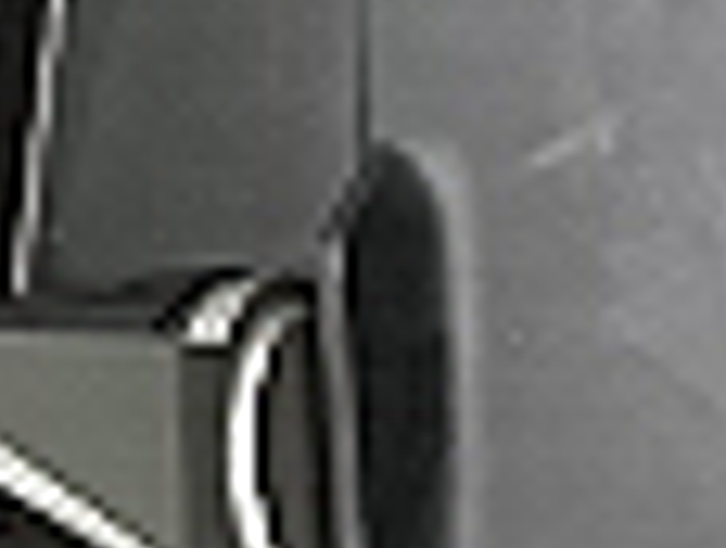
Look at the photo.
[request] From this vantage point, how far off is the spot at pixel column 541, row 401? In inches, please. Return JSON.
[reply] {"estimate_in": 16.2}
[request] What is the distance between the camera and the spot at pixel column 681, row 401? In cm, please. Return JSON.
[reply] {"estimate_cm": 39.0}
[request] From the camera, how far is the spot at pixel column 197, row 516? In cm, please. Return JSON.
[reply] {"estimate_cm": 36.2}
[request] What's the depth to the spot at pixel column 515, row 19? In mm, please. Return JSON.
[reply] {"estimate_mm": 441}
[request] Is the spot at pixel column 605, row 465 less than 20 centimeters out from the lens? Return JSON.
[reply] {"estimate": false}
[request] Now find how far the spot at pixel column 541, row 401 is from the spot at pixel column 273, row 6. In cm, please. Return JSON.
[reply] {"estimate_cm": 23.5}
